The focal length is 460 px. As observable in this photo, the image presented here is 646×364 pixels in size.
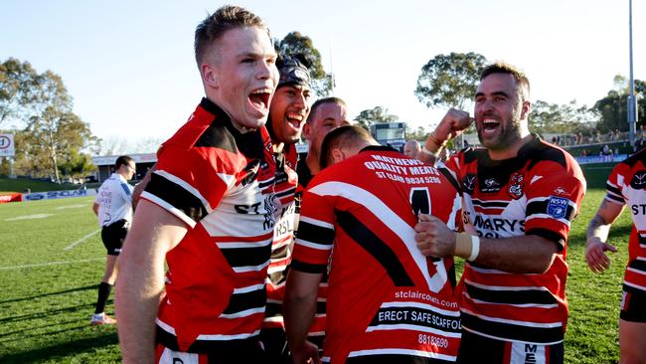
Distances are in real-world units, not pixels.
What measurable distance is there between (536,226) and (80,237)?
16783 millimetres

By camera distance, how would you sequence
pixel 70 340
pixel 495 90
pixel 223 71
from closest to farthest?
pixel 223 71 → pixel 495 90 → pixel 70 340

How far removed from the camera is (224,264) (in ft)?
6.09

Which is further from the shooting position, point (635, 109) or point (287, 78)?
point (635, 109)

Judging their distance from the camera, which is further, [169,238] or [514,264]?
[514,264]

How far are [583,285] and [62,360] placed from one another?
743cm

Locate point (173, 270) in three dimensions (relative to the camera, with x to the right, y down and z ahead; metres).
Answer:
(-0.61, 0.36, 1.88)

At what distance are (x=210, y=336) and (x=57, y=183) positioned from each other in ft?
225

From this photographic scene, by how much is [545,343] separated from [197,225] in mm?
2260

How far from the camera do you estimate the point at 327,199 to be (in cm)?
204

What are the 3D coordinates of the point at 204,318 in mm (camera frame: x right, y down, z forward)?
(-476, 547, 1857)

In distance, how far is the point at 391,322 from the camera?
1.97m

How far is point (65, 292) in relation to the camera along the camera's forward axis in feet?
28.6

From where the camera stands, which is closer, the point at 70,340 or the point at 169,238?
the point at 169,238

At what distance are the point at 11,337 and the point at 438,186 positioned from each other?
6.71 meters

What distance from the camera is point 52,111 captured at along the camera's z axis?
207 feet

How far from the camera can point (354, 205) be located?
2.02 meters

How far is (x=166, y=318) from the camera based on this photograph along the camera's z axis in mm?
1873

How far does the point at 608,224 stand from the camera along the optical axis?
13.9 feet

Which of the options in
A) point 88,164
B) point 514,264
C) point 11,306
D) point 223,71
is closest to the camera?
point 223,71

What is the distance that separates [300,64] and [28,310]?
23.2 feet

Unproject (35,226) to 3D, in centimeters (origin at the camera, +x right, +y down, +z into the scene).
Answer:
(-1288, 198, 2077)

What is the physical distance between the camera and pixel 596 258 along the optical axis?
370 centimetres
